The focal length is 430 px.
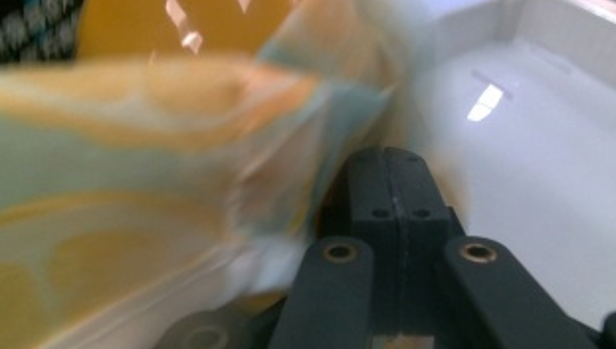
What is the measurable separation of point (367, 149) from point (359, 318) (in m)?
0.062

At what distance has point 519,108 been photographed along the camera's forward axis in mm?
244

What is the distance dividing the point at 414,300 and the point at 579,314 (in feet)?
0.401

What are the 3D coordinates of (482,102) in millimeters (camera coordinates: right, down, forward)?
(106, -44, 251)

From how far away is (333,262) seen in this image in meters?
0.069

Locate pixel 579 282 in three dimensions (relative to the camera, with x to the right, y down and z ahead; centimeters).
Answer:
(11.3, 4.5, 17.1)

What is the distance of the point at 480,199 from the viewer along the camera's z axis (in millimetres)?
204

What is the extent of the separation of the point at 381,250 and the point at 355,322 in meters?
0.026

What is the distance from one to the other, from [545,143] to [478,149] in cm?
3.8

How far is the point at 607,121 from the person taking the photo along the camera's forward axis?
23.0 centimetres

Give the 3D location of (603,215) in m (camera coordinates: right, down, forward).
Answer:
(0.138, 0.019, 0.191)

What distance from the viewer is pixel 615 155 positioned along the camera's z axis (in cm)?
21.4

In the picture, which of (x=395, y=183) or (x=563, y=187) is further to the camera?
(x=563, y=187)

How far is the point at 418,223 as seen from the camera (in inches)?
3.10

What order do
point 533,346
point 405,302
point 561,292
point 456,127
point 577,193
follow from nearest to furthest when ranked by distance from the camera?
point 533,346
point 405,302
point 561,292
point 577,193
point 456,127

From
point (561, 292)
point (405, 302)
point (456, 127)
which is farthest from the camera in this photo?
point (456, 127)

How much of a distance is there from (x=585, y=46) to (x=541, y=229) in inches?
5.73

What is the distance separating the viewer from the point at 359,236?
8.0 cm

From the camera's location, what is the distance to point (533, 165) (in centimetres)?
21.5

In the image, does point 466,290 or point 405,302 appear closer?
point 466,290

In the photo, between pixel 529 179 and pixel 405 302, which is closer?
pixel 405 302

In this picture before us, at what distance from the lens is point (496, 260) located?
0.067 meters

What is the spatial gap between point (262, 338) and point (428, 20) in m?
0.259
